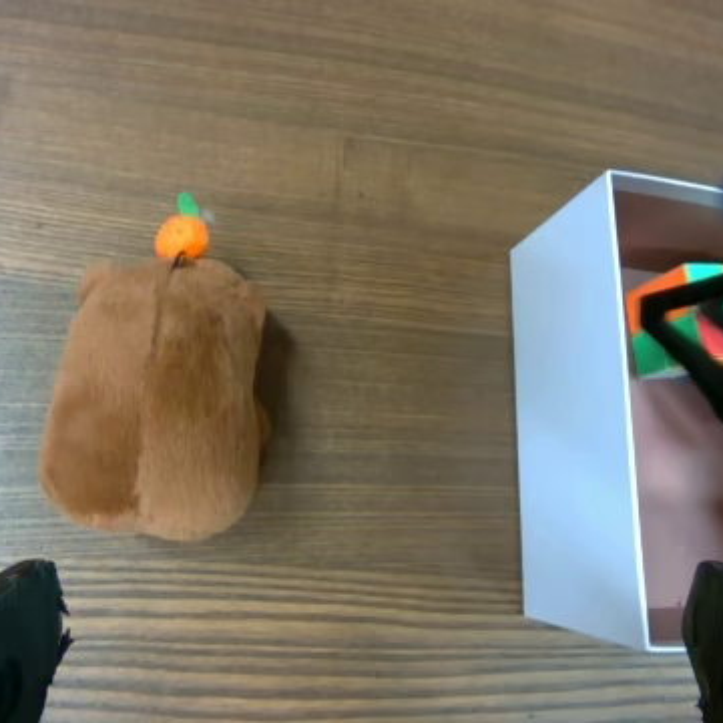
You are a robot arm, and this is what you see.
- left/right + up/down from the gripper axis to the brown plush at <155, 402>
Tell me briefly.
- Move 0.070 metres to the left and 0.030 metres down.
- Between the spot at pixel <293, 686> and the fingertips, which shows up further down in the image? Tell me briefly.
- In the image, the spot at pixel <293, 686> appears further down.
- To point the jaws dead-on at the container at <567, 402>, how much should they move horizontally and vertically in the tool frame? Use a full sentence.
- The gripper should go 0.083 metres to the right and 0.069 metres down.
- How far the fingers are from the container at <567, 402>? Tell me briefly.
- 0.208 metres.
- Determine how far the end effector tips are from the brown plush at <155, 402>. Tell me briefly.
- Something like 0.133 metres.
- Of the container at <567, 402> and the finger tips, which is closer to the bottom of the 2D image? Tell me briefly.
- The finger tips are nearer the bottom of the 2D image than the container at <567, 402>.
